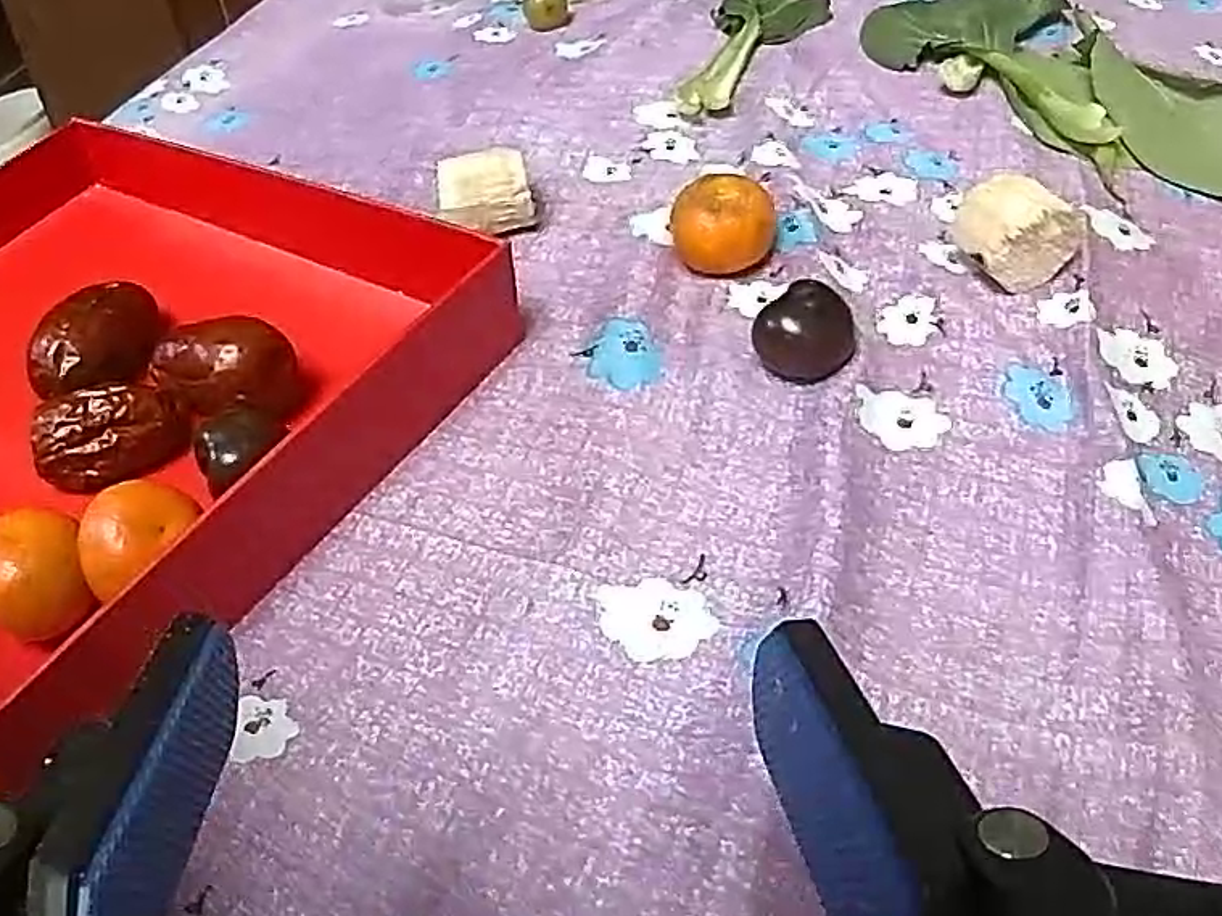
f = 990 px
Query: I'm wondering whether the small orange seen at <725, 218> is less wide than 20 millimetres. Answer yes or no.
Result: No
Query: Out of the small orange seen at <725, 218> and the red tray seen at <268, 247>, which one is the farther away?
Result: The red tray
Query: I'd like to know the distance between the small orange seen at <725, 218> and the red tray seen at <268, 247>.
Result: About 6.4 inches
